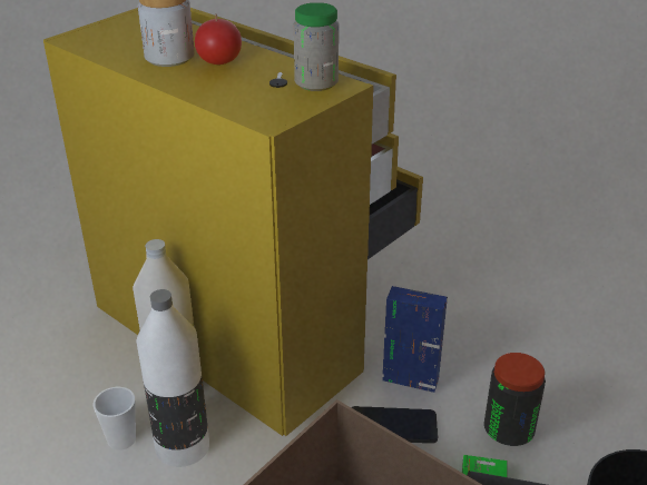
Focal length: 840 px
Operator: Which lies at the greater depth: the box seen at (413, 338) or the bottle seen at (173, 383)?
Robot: The box is the farther one.
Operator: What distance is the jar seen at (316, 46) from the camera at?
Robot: Depth: 1.12 metres.
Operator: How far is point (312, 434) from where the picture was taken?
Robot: Around 1.17 metres.
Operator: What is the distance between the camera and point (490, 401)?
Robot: It's roughly 1.33 metres from the lens.
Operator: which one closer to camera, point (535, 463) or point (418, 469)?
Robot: Point (418, 469) is closest.
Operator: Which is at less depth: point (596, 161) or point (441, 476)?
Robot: Point (441, 476), by the look of it.
